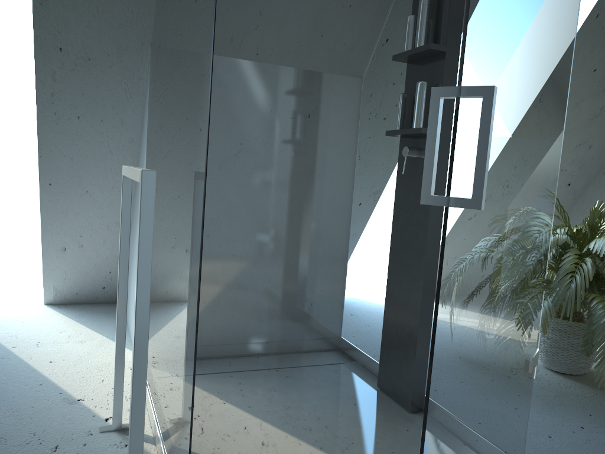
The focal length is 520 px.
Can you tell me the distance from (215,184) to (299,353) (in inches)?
36.8

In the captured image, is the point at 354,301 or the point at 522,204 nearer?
the point at 522,204

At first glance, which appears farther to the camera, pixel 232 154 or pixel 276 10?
pixel 232 154

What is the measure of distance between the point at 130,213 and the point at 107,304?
1.75m

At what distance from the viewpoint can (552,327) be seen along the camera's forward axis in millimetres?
2565

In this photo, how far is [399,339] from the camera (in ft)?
6.88

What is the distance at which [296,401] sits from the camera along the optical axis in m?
2.05

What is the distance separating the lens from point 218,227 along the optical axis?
94.1 inches

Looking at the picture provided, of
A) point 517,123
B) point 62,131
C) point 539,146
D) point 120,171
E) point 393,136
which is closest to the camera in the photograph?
point 517,123

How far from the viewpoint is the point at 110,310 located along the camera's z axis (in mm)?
3079

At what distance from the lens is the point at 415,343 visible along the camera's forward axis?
2.00 metres

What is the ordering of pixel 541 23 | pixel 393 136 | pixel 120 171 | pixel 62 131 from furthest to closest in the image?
pixel 120 171 > pixel 62 131 > pixel 393 136 > pixel 541 23

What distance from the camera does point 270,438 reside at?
68.7 inches

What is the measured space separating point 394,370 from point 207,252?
97 centimetres

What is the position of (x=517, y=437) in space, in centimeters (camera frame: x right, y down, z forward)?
(58, 56, 140)

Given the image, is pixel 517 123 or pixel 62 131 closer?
pixel 517 123

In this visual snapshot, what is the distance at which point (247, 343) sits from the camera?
8.24 feet

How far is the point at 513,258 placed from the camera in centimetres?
105

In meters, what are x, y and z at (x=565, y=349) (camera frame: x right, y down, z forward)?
(1.27, 0.59, 2.52)

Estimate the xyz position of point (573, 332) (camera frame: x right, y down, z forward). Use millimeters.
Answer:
(1296, 503, 2501)

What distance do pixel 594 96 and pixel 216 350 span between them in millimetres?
2583

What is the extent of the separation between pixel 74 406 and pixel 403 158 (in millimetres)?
1539

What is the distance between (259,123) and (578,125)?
2063 mm
